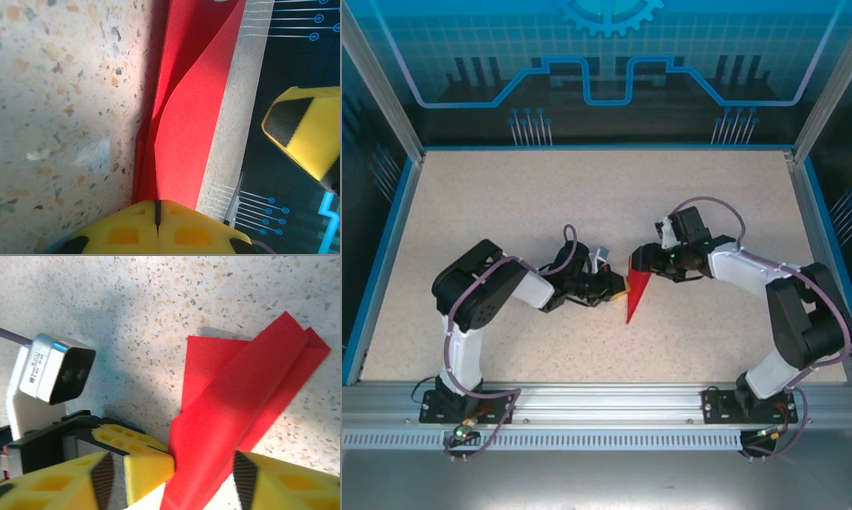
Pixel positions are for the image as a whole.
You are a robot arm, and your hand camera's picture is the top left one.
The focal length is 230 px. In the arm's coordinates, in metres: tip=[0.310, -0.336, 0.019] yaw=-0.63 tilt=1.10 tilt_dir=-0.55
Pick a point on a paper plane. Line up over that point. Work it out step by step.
Paper plane: at (193, 108)
Spot straight below the gripper: (137, 204)
Error right in the image ≈ 0.044 m
Error up in the image ≈ 0.032 m
Image right, in the arm's axes = (cos(yaw), sin(yaw)) = (cos(-0.63), sin(-0.63)) = (0.808, -0.589)
Image up, in the arm's axes = (-sin(yaw), cos(yaw)) = (0.589, 0.808)
Move = error right · image right + error up · image up = 0.044 · (0.808, -0.589) + 0.032 · (0.589, 0.808) = (0.054, 0.000) m
Goal = tip + move = (0.310, -0.336) + (0.054, 0.000) = (0.364, -0.336) m
Length of the move = √(0.054² + 0.000²) = 0.054 m
Lined up before the move (within 0.02 m)? 0.054 ≥ 0.02, so no
